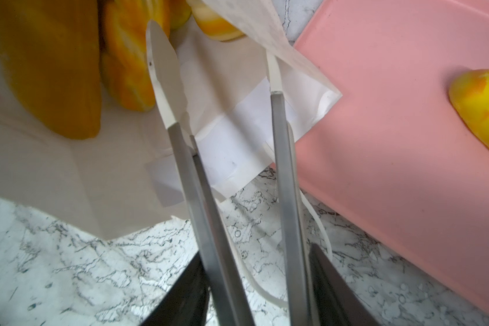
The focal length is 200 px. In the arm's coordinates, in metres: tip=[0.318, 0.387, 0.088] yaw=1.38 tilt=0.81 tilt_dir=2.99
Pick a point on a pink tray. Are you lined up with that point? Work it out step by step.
Pink tray: at (395, 163)
Where the gripper would land, going straight down: (263, 240)
Offset right in the image ~ 0.120 m
Offset up in the image ~ 0.059 m
Image right, in the arm's axes = (cos(yaw), sin(yaw)) = (cos(1.38), sin(1.38)) = (0.190, 0.982)
Image up, in the arm's axes = (-sin(yaw), cos(yaw)) = (-0.982, 0.190)
Move = offset right * image right + offset up * image up = 0.120 * (0.190, 0.982) + 0.059 * (-0.982, 0.190) = (-0.035, 0.129) m
Goal = tip + move = (0.318, 0.387) + (-0.035, 0.129) = (0.283, 0.516) m
Distance to move = sqrt((-0.035)**2 + 0.129**2) = 0.134 m
Lined up (within 0.02 m)? 0.134 >= 0.02, so no
